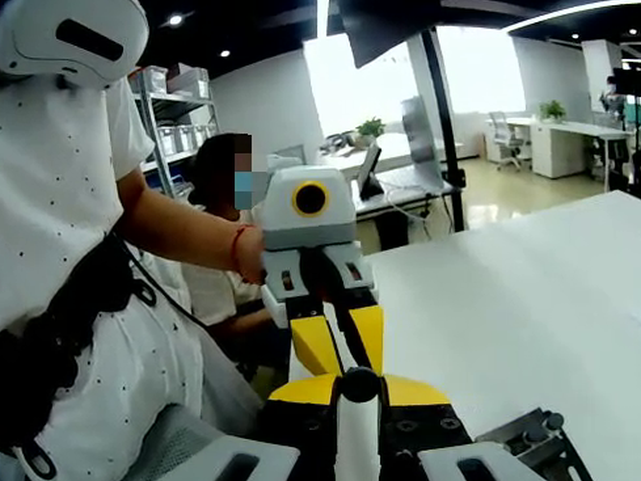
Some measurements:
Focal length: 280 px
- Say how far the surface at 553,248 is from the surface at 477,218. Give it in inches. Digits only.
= 91.1
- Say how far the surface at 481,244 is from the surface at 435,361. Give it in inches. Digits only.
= 14.5
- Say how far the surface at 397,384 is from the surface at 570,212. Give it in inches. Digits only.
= 34.2
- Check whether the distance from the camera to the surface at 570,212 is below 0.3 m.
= No.
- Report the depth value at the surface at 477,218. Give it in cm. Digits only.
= 250.4
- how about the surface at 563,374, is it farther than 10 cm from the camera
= Yes.
